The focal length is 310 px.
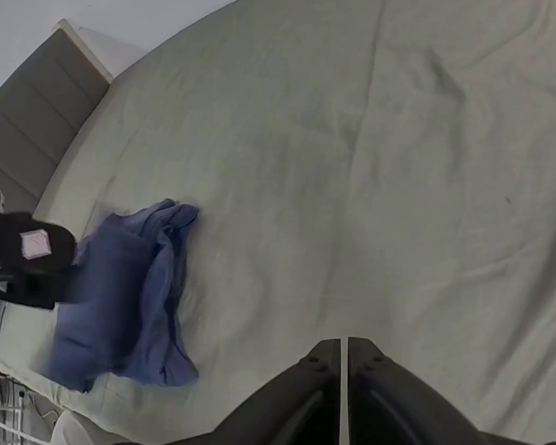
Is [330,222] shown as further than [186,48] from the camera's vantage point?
No

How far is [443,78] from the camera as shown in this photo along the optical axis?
11.02 inches

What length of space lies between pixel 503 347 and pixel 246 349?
0.188 m

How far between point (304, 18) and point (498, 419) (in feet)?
2.177

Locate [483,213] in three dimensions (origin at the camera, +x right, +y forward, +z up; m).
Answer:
(0.152, 0.196, 0.006)

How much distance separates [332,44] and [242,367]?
0.441 meters

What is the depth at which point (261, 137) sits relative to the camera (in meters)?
0.365

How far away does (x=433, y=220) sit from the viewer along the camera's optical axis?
0.702 ft

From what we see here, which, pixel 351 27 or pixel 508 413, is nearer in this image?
pixel 508 413

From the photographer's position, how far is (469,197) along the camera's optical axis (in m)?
0.207

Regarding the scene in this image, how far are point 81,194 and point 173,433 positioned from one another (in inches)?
21.46

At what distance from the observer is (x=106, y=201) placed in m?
0.498

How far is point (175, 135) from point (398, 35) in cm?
37.2

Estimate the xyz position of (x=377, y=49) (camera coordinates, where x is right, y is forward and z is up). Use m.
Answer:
(0.125, 0.360, 0.234)

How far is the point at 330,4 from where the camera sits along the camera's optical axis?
0.519 metres

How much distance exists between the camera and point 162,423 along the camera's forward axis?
9.39 inches

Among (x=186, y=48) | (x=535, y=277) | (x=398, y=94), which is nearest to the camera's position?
(x=535, y=277)

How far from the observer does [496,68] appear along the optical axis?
0.253m

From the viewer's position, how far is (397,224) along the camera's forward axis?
0.747ft

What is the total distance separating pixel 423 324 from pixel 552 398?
10.2 centimetres

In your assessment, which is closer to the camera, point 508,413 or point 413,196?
point 508,413

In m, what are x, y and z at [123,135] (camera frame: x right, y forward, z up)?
(-0.351, 0.632, 0.187)

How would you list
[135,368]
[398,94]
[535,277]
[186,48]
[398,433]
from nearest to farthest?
[398,433] → [535,277] → [135,368] → [398,94] → [186,48]
